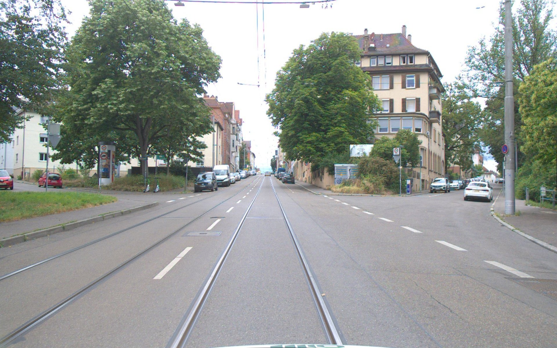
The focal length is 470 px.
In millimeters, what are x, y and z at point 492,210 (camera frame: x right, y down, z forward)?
(10969, 1973, 24585)

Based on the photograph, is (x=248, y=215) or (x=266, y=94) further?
(x=266, y=94)

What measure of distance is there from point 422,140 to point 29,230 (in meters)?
56.6

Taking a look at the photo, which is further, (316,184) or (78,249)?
(316,184)

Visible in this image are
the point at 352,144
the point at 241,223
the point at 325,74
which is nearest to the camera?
the point at 241,223

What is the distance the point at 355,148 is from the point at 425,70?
77.5 ft

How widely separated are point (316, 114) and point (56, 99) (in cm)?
3686

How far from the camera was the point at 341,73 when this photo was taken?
5254 centimetres

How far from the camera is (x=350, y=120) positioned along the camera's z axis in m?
52.3

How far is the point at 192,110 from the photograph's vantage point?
36802 millimetres

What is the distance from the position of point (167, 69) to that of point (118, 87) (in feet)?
15.9

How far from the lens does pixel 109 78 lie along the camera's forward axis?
37.9 meters

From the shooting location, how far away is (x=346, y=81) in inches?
2122

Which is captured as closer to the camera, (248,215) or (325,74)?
(248,215)

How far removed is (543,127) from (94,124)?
108 feet

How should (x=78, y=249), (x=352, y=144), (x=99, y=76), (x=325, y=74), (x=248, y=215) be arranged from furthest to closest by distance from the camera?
(x=325, y=74)
(x=352, y=144)
(x=99, y=76)
(x=248, y=215)
(x=78, y=249)

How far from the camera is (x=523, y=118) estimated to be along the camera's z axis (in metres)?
22.3

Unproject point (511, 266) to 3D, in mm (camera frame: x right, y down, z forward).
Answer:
(4285, 1701, 8802)

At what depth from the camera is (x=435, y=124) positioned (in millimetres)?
72420

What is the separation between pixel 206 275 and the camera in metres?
7.06

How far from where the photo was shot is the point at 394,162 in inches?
1867

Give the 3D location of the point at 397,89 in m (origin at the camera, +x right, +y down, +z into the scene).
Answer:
(16.26, -11.16, 66.75)

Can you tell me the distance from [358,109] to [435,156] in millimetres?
26036
